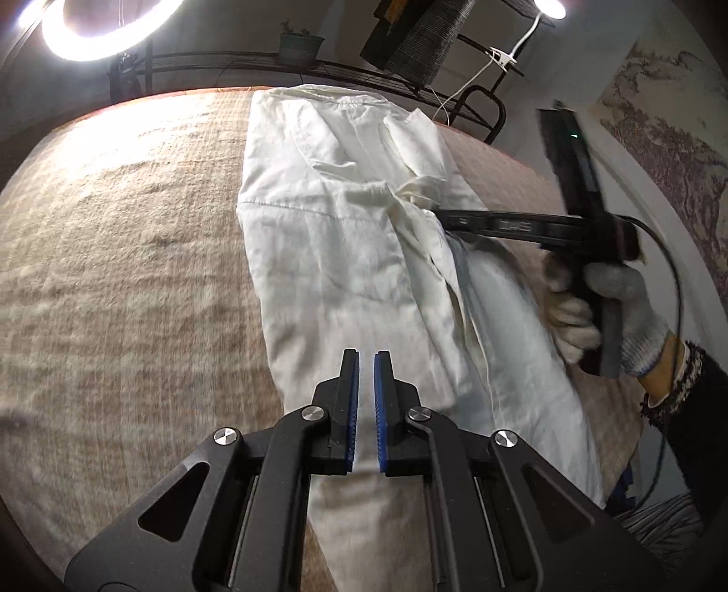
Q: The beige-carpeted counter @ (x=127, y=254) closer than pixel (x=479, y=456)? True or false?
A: False.
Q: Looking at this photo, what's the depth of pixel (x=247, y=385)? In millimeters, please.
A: 127
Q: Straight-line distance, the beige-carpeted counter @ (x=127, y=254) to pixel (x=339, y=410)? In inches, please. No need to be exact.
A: 7
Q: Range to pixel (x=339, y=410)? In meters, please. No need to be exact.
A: 0.08
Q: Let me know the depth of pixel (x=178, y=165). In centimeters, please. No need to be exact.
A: 19
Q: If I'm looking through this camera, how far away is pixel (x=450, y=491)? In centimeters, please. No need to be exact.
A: 5
